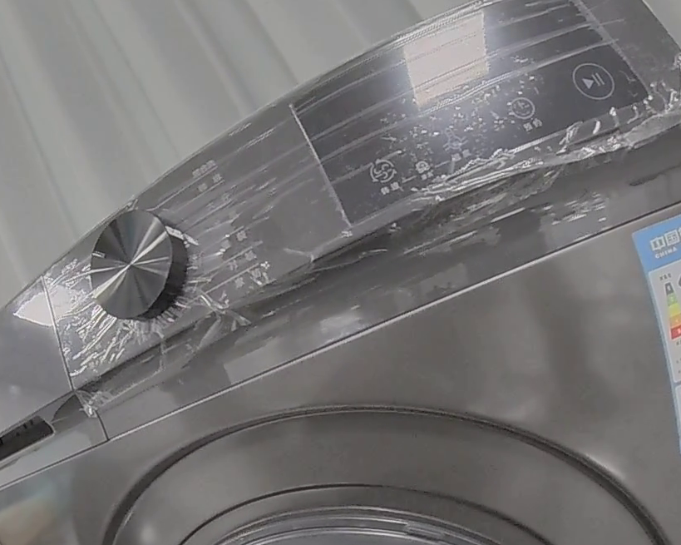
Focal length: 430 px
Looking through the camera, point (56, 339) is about 24.0 cm away.
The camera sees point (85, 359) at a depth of 23.0 cm.
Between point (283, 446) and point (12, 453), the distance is 23.3 cm.
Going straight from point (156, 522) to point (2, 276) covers 76.5 cm.
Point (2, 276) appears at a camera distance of 72.9 cm.
